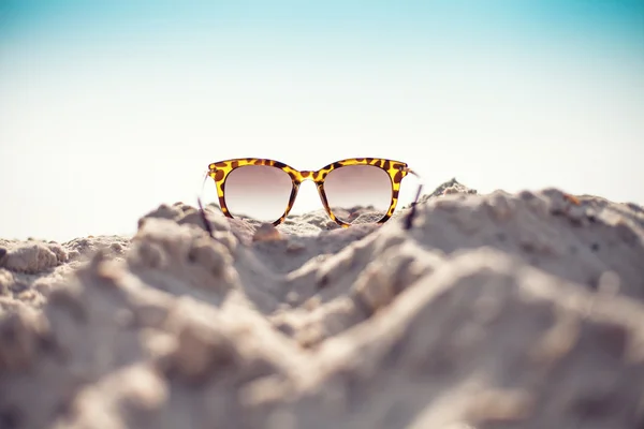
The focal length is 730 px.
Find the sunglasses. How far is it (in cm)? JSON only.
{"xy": [332, 183], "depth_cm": 55.8}
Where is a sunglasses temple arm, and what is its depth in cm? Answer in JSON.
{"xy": [202, 208], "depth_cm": 42.5}
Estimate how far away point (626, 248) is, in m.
0.391
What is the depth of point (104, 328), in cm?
31.0
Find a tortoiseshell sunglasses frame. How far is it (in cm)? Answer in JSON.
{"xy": [309, 175], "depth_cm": 55.4}
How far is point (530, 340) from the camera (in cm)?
28.9
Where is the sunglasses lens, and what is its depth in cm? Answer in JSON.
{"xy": [258, 192], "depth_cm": 53.9}
